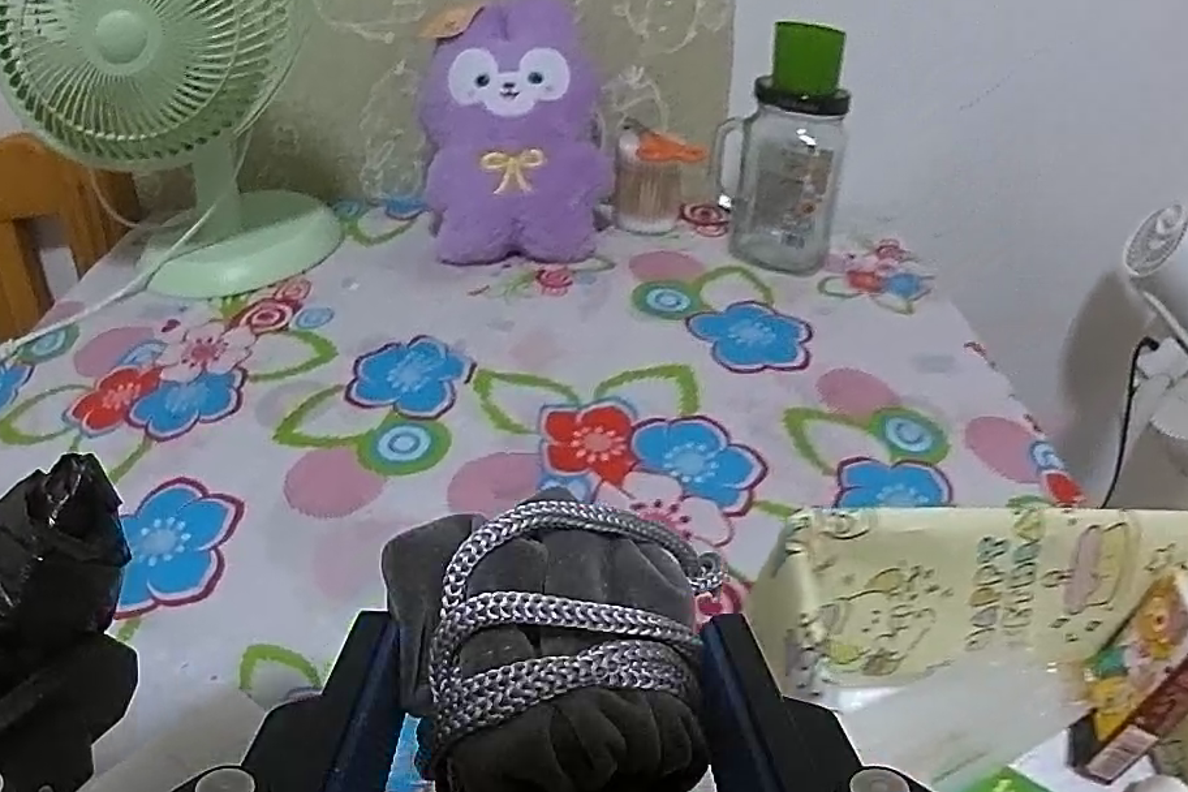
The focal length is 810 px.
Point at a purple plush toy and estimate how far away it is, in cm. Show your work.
Position in the image: (516, 177)
Opposite edges: (427, 133), (594, 123)
Span in pixels = √((594 − 427)² + (133 − 123)²) = 167 px
Actual span ≈ 12.6 cm
Distance from the camera = focal length × actual span / span in pixels = 810 × 12.6 / 167 = 61.1 cm
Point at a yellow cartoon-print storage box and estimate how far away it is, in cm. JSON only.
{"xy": [864, 595], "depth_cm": 25.1}
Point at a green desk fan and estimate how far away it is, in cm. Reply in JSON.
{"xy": [140, 13], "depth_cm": 39.1}
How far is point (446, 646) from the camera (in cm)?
10.7
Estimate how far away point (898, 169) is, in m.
0.678
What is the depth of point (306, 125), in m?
0.665
